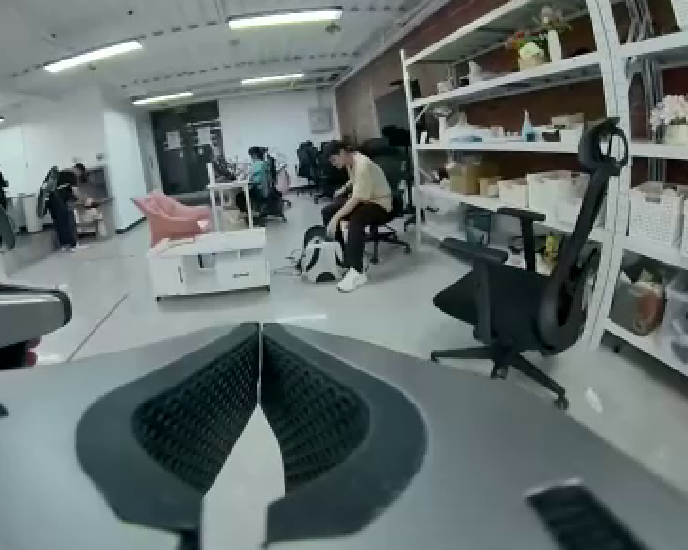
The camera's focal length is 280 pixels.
**Question:** does the camera sit more than 15 ft from the spot at x=326, y=222
Reply YES or NO.
**Answer:** NO.

**Question:** Say the depth of the spot at x=343, y=282. I need it in feet.
**Answer:** 7.6 ft.

**Question:** I'd like to know the distance between the spot at x=473, y=233 and the spot at x=231, y=116. I need it in feet.
**Answer:** 15.0 ft.

**Question:** Can you tell how far the spot at x=188, y=286 is from the camera, in feet?
**Answer:** 7.0 ft.

**Question:** Who is nearer to the camera, the spot at x=473, y=233 or the spot at x=488, y=369?
**Answer:** The spot at x=488, y=369.

**Question:** Guess how far the spot at x=231, y=116 is from the lens. I need it in feet.
**Answer:** 14.6 ft.

